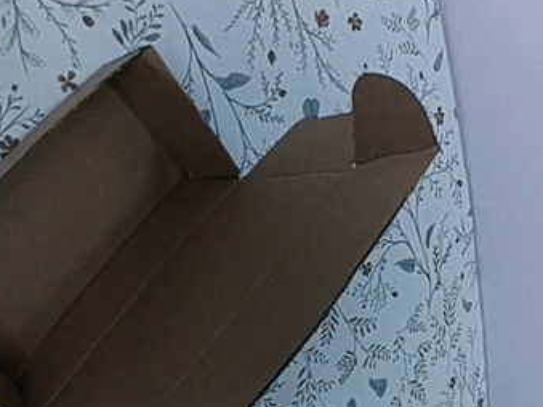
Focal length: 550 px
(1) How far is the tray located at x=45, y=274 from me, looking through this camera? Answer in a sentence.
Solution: The distance between the lens and the tray located at x=45, y=274 is 288 mm.
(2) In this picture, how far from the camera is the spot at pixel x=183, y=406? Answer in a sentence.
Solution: The spot at pixel x=183, y=406 sits 173 mm from the camera.
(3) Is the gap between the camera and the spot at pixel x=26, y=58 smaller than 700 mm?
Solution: Yep
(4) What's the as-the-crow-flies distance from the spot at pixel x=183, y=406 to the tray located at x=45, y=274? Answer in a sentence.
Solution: A straight line from the spot at pixel x=183, y=406 to the tray located at x=45, y=274 would be 153 mm long.
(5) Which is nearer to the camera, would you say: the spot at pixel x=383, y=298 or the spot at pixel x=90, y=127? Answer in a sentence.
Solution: The spot at pixel x=383, y=298 and the spot at pixel x=90, y=127 differ in depth, and the closer of them is the spot at pixel x=90, y=127.
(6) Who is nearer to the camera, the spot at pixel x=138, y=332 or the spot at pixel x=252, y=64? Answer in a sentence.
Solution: When the spot at pixel x=138, y=332 and the spot at pixel x=252, y=64 are compared by distance to the camera, the closer is the spot at pixel x=138, y=332.
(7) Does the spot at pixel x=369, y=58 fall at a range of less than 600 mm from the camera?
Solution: Yep
